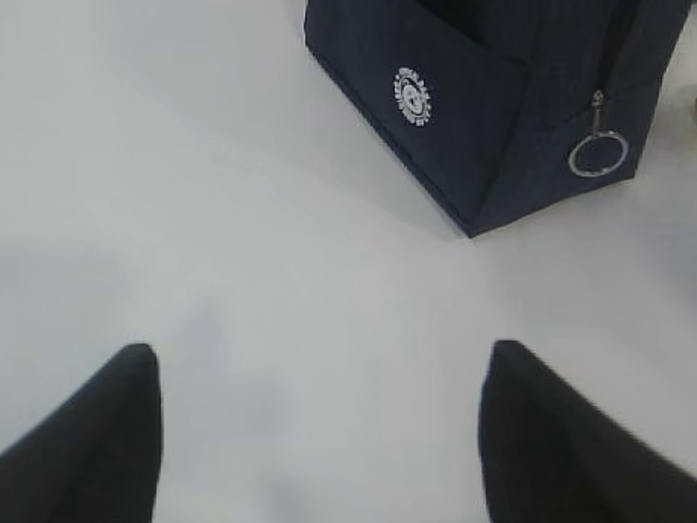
lateral offset of the lunch bag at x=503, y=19 from the gripper fingers in cm? A rough figure will do. Tell me briefly.
9 centimetres to the right, roughly.
What's the distance to the lunch bag from the camera position in cm? A rough figure will do. Tell me briefly.
Looks like 36 centimetres.
